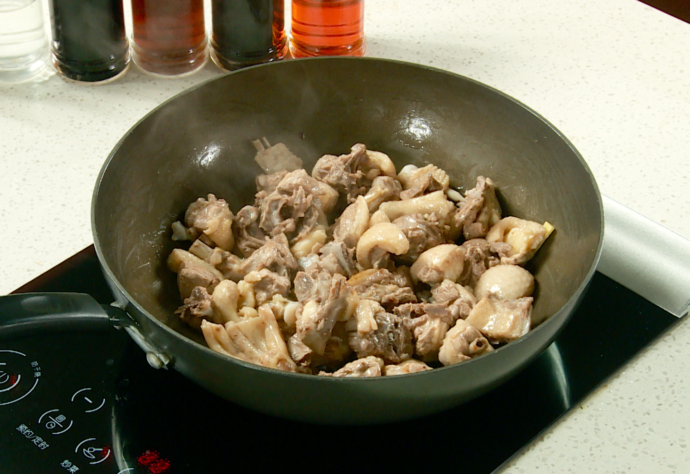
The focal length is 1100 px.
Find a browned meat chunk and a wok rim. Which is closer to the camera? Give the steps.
Browned meat chunk: pixel (383, 286), depth ≈ 73.7 cm
Wok rim: pixel (270, 371), depth ≈ 59.2 cm
Comparison: 59.2 < 73.7
Answer: wok rim
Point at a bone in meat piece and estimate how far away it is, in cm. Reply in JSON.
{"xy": [251, 340], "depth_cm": 69.3}
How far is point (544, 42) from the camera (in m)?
1.03
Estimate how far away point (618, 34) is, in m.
1.04
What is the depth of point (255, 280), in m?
0.74
